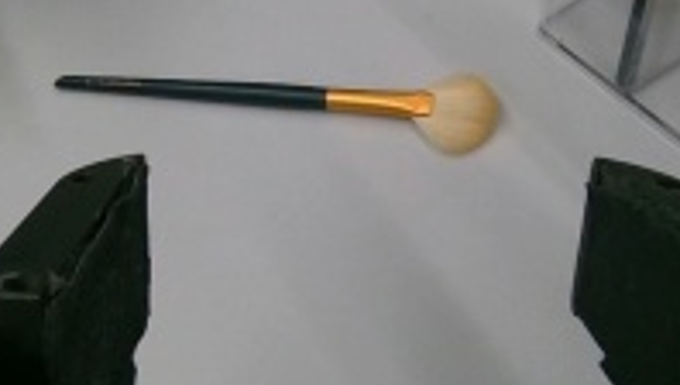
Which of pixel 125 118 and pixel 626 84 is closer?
pixel 626 84

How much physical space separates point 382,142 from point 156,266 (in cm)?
8.3

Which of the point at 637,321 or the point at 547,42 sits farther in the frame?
the point at 547,42

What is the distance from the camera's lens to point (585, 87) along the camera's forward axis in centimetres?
24.9

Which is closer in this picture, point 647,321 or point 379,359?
point 647,321

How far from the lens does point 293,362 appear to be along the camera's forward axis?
210 millimetres

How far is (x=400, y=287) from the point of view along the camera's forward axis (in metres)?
0.218

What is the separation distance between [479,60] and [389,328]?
0.102 m

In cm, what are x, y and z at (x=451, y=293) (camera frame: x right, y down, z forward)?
(3.1, 2.8, 21.5)

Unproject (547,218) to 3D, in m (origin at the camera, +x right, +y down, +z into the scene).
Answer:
(0.060, 0.007, 0.224)

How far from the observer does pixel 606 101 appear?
245mm

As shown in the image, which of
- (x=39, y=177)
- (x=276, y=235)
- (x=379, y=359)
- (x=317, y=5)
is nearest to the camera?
(x=379, y=359)

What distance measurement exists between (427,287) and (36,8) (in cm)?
21.0

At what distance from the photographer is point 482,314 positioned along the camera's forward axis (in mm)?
210

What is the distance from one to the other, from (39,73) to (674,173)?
0.230m

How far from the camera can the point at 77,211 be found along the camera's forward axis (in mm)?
82

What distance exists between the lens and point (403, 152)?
9.57 inches

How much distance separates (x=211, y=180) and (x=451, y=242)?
0.081m

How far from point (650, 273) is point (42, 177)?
223mm

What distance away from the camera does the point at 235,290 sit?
22.4 centimetres

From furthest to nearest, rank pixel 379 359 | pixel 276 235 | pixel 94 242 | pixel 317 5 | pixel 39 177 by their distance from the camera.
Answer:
pixel 317 5
pixel 39 177
pixel 276 235
pixel 379 359
pixel 94 242

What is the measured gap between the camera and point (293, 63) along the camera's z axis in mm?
271

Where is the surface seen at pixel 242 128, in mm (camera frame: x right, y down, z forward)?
(-34, -22, 257)
